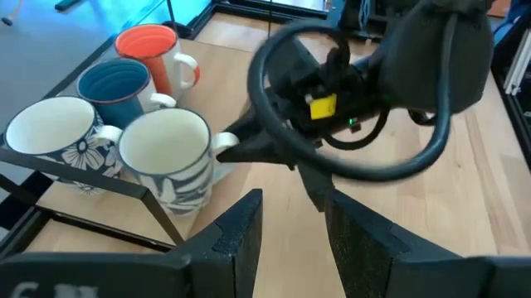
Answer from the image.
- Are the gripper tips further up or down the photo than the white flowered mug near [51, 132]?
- The gripper tips are further down in the photo.
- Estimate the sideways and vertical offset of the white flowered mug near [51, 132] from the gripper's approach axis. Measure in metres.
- You'd move 0.251 m left and 0.024 m down.
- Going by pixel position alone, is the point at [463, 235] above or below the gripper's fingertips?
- In the photo, the point at [463, 235] is below the gripper's fingertips.
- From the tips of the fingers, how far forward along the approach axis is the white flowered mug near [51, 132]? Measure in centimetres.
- That'd be 18.6 cm.
